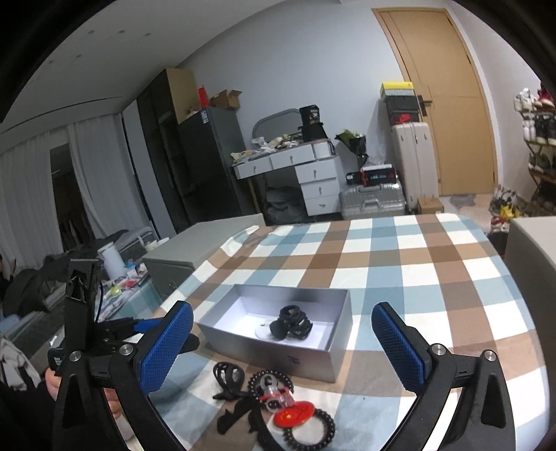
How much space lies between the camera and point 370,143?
1811mm

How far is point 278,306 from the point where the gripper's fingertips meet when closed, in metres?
0.191

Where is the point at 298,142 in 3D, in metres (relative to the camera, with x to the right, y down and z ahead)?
(0.132, -0.862, 1.733)

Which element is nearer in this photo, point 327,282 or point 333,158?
point 327,282

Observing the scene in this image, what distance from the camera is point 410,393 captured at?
5.80 inches

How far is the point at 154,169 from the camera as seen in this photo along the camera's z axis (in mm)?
2463

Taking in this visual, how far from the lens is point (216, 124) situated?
185.7cm

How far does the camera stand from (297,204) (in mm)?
2081

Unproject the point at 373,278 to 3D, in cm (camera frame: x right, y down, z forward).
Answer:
(15.6, 6.6, 34.7)

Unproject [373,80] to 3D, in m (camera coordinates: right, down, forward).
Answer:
(0.859, -1.534, 1.481)

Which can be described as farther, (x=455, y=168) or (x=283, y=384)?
(x=455, y=168)

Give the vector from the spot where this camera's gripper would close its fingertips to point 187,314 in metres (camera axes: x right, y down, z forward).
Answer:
(-0.050, 0.001, -0.033)

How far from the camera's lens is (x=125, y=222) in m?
2.659

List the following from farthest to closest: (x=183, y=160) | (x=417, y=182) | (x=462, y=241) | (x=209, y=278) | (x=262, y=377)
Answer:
1. (x=183, y=160)
2. (x=417, y=182)
3. (x=209, y=278)
4. (x=462, y=241)
5. (x=262, y=377)

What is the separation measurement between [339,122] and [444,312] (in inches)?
81.46

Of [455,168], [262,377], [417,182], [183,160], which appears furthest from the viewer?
[183,160]

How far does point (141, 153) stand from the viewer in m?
2.406

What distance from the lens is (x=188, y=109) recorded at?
6.754 ft

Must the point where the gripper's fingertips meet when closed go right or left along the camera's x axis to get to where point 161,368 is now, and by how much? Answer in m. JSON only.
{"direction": "left", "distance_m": 0.050}

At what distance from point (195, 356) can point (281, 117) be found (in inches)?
87.20

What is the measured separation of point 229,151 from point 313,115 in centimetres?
95.1

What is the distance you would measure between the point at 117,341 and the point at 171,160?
2.673m

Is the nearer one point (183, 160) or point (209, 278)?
point (209, 278)

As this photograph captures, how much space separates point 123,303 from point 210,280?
0.561 meters

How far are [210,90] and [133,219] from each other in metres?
2.244

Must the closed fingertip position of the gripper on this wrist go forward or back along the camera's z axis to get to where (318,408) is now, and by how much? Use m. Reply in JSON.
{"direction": "forward", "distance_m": 0.040}

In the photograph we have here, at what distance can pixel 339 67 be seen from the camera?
153.4cm
